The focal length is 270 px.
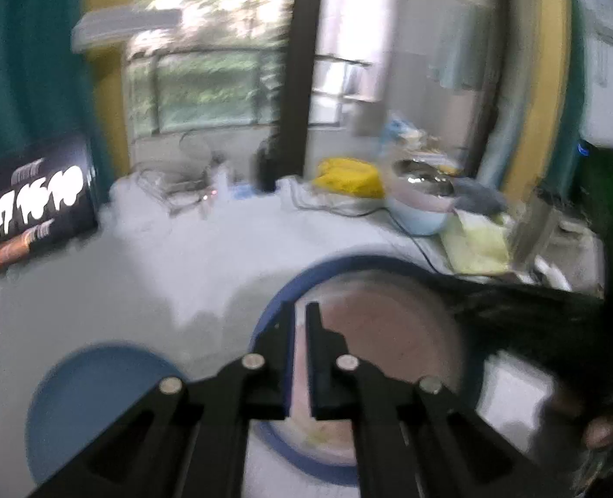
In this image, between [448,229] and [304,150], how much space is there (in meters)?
0.377

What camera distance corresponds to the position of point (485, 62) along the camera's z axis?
2.338ft

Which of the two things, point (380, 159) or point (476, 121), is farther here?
point (476, 121)

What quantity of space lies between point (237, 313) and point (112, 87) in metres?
0.389

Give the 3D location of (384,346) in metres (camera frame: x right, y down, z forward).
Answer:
(0.055, 0.068, 0.172)

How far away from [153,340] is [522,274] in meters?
0.596

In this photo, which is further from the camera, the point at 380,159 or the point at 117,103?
the point at 380,159

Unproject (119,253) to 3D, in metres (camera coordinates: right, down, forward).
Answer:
(-0.280, 0.008, 0.327)

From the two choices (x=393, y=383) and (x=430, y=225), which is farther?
(x=430, y=225)

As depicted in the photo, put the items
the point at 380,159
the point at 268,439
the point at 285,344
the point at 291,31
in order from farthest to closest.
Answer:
the point at 380,159 > the point at 291,31 > the point at 268,439 > the point at 285,344

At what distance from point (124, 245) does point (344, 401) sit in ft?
1.318

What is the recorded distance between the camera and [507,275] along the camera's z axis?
368 mm

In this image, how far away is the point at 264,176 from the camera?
0.437 metres

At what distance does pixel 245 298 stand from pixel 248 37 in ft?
1.827

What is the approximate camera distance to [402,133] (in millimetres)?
486

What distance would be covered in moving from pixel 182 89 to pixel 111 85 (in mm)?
250

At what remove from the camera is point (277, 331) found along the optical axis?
0.101m

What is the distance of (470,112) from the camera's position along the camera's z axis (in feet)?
2.874

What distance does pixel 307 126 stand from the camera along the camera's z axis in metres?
0.570

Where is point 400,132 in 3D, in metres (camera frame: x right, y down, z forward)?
(0.198, -0.241, 0.492)

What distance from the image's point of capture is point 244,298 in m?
0.306

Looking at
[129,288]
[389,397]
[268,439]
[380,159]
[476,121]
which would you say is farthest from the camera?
[476,121]

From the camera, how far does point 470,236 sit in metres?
0.355
